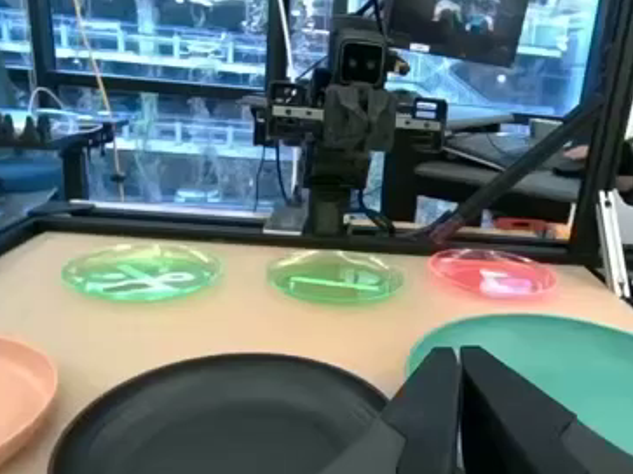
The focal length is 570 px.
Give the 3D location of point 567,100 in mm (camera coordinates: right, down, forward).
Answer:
(1541, -845, 3328)

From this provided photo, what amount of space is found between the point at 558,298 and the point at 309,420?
1.264 ft

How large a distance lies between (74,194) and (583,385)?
7.547 feet

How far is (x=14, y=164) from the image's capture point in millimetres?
2987

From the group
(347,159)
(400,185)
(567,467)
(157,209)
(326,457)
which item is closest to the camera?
(567,467)

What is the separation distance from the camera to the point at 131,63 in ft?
11.349

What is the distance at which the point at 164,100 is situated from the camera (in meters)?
3.485

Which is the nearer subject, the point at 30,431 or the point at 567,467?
the point at 567,467

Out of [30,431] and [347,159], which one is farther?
[347,159]

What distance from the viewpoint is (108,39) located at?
3.441 m

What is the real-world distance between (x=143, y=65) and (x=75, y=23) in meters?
0.411

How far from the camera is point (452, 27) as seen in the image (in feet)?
3.755

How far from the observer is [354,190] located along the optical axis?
758 millimetres

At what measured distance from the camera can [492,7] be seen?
1.238 m

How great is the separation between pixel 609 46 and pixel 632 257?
29.7 centimetres

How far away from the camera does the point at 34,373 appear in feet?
1.418

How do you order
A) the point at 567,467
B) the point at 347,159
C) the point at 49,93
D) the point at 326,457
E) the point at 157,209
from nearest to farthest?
1. the point at 567,467
2. the point at 326,457
3. the point at 347,159
4. the point at 157,209
5. the point at 49,93

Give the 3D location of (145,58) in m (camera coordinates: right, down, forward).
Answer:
(-0.953, -1.012, 3.450)

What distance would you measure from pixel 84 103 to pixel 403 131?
3324 mm

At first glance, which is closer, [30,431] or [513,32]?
[30,431]

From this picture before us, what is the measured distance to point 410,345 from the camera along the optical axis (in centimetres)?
50.8

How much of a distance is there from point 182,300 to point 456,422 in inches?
21.29

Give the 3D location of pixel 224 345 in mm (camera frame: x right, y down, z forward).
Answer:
(-77, 94, 497)
